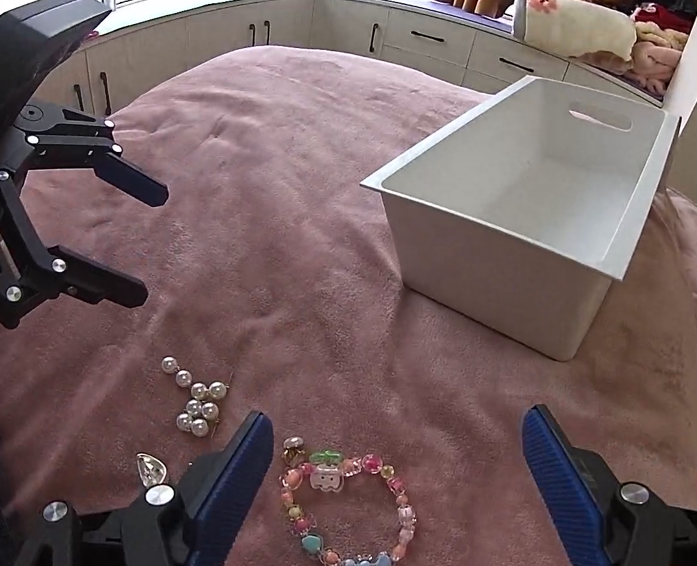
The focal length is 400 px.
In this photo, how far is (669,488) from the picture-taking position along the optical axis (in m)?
0.157

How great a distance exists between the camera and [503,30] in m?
1.139

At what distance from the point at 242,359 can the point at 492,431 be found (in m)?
0.166

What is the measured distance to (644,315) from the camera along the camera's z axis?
24.8cm

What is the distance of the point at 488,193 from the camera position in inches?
15.02

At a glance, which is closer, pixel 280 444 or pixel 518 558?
pixel 518 558

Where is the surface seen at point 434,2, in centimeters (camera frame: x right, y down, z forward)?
(34.2, -129.5, 146.5)

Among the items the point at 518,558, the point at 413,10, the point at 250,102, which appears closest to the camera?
the point at 518,558

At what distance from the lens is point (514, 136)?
1.244 ft

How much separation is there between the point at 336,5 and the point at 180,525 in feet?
5.724

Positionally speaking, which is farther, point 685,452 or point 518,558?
point 685,452

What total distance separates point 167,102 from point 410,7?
115.8 centimetres

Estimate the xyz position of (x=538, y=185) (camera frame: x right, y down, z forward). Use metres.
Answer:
(0.204, -0.109, 0.390)

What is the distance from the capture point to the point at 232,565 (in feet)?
0.553

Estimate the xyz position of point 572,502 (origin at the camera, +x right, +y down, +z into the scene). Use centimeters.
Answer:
(4.9, 5.0, 6.9)

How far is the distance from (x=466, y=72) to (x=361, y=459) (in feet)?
4.804

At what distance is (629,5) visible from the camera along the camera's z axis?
1002 millimetres

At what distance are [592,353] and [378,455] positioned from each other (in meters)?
0.159

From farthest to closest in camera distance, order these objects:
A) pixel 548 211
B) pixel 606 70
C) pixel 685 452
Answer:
pixel 606 70 > pixel 548 211 > pixel 685 452

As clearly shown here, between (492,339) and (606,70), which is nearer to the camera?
(492,339)

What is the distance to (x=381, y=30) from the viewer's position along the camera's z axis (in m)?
1.339

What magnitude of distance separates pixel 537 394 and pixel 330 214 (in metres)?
0.231

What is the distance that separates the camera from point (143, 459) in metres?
0.207
